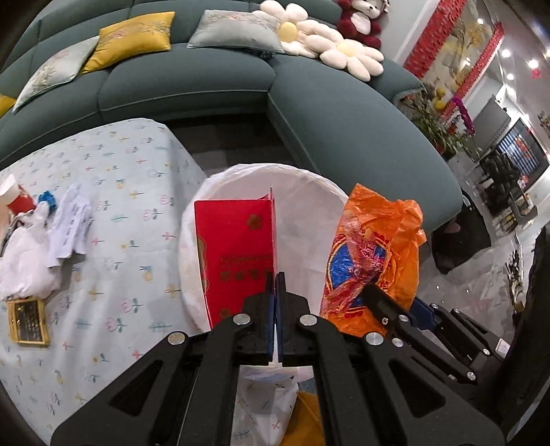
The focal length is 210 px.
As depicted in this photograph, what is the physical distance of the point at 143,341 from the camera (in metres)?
0.150

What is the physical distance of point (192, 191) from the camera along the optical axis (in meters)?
0.378

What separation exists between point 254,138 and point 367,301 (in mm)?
1020

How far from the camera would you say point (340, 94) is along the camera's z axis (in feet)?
2.179

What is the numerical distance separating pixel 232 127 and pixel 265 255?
3.483ft

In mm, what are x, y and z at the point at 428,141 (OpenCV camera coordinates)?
(709, -379, 741)

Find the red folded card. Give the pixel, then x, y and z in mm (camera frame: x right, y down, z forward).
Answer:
(237, 264), at (-23, 25, 124)

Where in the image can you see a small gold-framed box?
[29, 321]

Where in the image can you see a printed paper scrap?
(70, 226)

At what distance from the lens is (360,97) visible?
0.710 metres

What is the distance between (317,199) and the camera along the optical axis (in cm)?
30.9

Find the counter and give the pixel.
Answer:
(131, 192)

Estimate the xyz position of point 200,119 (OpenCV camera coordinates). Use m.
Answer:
(-0.400, -0.553, 0.988)

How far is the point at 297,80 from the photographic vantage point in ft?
2.191

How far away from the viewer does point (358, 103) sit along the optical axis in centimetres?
66.0

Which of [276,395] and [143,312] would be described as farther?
[276,395]

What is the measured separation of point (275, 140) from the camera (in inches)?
41.31

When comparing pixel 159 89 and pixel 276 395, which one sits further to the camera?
pixel 159 89

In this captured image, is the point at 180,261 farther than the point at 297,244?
No

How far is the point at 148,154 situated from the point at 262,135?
2.846 feet

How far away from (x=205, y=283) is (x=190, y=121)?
1.096 meters
